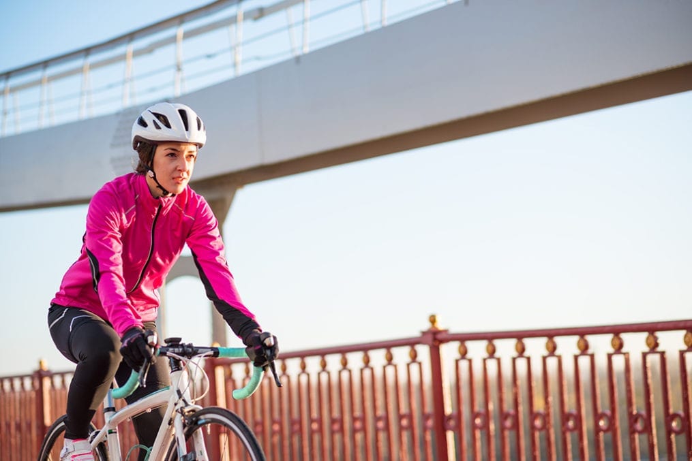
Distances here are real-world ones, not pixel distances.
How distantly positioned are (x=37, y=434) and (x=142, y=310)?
8006mm

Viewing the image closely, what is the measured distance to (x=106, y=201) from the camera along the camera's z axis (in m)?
3.55

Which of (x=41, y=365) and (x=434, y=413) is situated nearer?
(x=434, y=413)

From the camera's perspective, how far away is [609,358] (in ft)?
18.7

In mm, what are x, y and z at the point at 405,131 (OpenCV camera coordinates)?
(716, -1189, 10414)

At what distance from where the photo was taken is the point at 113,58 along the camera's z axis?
14859mm

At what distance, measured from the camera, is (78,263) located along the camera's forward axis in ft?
12.4

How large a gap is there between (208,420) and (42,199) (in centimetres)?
1390

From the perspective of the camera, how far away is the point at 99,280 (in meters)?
3.35

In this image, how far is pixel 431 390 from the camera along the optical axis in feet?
22.0

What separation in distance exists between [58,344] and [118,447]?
1.75ft

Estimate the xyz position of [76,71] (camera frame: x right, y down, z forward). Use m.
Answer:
(-4.82, -2.85, 15.59)

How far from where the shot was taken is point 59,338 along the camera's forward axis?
368cm

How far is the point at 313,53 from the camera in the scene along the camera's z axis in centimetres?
1138

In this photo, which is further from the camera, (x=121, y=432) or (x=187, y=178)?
(x=121, y=432)

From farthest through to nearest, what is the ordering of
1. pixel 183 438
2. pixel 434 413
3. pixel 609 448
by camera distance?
1. pixel 609 448
2. pixel 434 413
3. pixel 183 438

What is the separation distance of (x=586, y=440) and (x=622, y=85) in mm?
4319

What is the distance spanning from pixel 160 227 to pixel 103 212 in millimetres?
283

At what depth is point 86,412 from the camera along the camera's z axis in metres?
3.67

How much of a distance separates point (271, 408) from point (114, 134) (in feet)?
26.0

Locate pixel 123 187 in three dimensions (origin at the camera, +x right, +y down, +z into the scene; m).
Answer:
(-0.93, -0.18, 3.64)

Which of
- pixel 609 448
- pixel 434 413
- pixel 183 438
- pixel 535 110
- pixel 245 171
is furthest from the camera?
pixel 609 448
